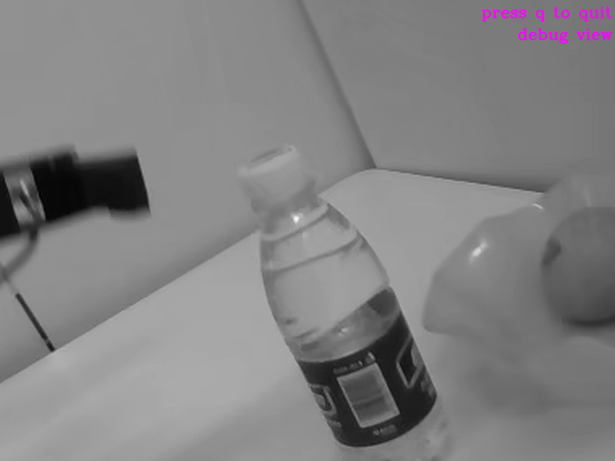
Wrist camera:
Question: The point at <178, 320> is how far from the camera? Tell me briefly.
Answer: Approximately 83.9 cm.

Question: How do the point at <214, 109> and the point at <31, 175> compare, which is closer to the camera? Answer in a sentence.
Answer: It looks like the point at <31, 175> is nearer.

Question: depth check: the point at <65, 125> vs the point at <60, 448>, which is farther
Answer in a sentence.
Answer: I'd go with the point at <65, 125>.

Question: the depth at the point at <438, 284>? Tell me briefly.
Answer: Approximately 56.0 cm.

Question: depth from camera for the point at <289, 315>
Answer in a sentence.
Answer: It's 47.0 cm away.

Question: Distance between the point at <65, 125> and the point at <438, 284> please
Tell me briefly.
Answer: ~45.9 cm

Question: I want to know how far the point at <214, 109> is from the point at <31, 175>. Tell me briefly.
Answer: Just about 53.9 cm.

